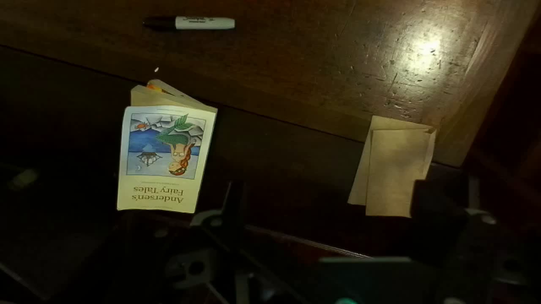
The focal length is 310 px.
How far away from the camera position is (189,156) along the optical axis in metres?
0.509

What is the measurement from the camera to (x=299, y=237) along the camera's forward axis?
2.001 feet

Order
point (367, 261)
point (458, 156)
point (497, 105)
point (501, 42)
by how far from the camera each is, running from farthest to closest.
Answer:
point (458, 156)
point (497, 105)
point (501, 42)
point (367, 261)

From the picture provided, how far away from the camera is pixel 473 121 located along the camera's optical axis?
496mm

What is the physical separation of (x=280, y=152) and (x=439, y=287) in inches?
18.44

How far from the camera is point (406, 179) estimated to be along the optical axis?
1.778ft

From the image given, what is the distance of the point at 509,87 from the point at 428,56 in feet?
0.441

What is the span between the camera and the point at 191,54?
489mm

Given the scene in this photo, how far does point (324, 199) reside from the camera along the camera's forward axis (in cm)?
57.2

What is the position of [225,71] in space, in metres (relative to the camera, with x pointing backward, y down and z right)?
(-0.495, -0.131, -0.074)

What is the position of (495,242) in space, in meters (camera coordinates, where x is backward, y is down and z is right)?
(-0.098, 0.028, 0.071)

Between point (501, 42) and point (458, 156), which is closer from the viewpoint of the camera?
point (501, 42)

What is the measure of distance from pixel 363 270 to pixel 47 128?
63.4 cm

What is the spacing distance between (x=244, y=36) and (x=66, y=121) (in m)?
0.349

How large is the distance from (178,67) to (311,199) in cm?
32.6

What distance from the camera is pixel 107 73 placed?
50.7cm

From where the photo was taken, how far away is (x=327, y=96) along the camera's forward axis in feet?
1.636

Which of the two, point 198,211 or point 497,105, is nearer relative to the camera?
point 497,105

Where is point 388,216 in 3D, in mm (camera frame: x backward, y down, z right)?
(-575, 116, 216)

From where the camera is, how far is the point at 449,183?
540 millimetres

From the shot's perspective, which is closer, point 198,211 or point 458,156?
point 458,156

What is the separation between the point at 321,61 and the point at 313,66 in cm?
1.5

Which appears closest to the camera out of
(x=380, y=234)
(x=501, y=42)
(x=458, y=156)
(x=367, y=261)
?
(x=367, y=261)
